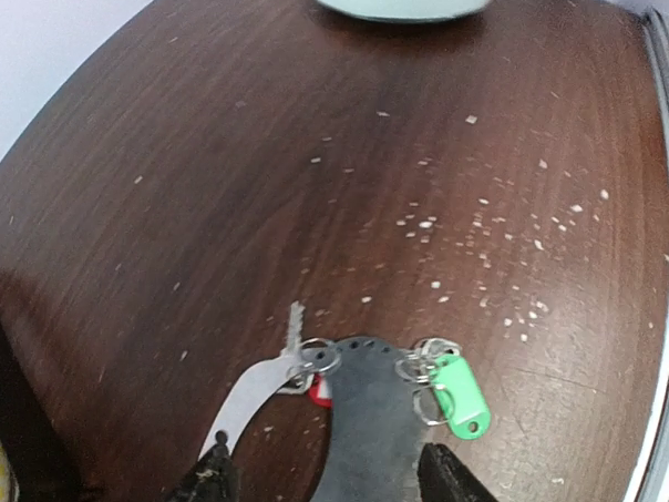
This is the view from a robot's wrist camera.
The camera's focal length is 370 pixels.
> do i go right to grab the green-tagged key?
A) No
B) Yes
B)
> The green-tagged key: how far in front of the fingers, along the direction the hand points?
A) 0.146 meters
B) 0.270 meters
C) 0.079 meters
C)
